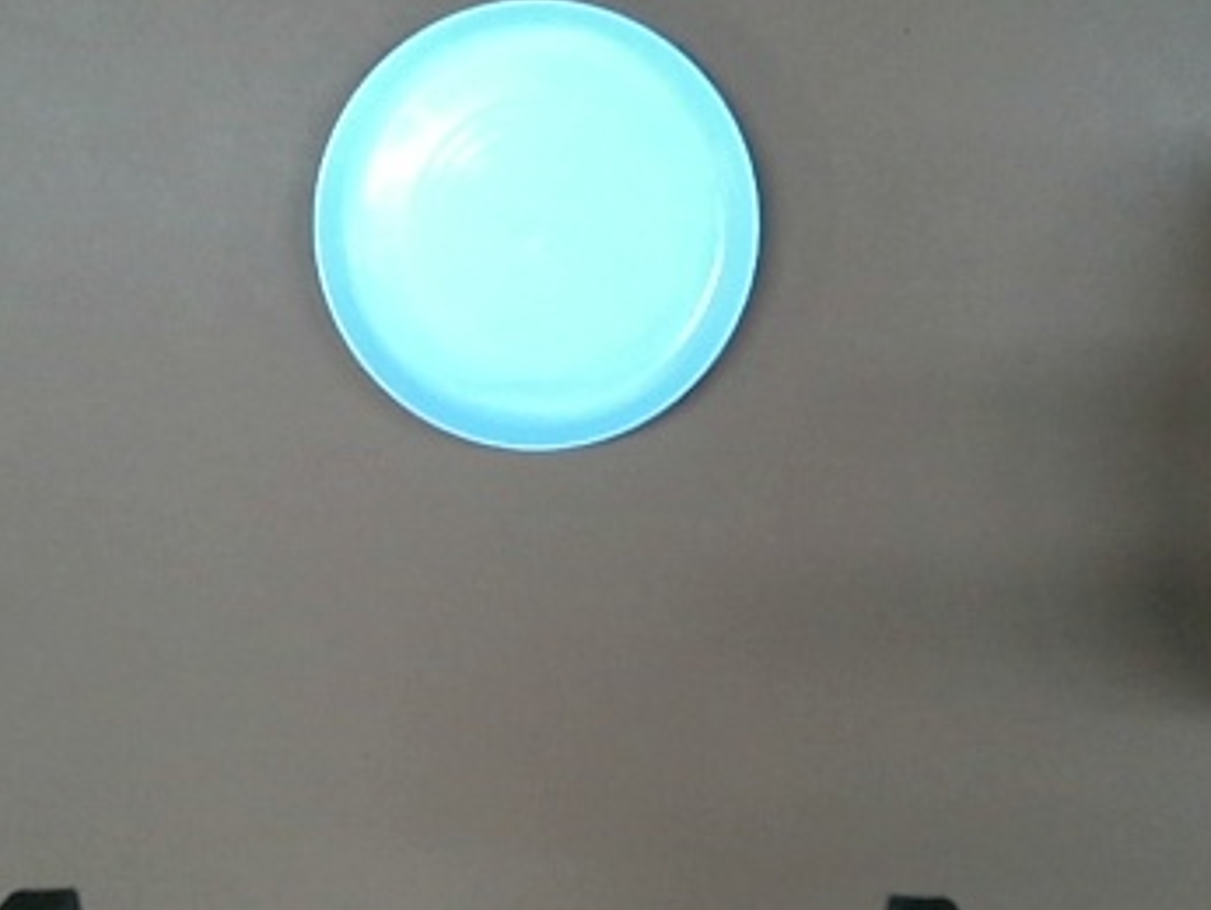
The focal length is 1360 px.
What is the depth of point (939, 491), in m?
0.592
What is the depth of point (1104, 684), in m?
0.603
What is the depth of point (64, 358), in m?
0.600
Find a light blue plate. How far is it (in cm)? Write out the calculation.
Location: (537, 197)
Edges: (537, 1), (537, 449)
Span in the image = 449 - 1 = 448 px
True span ≈ 18.5 cm
Depth = focal length · true span / span in the image = 1360 · 18.5 / 448 = 56.2 cm
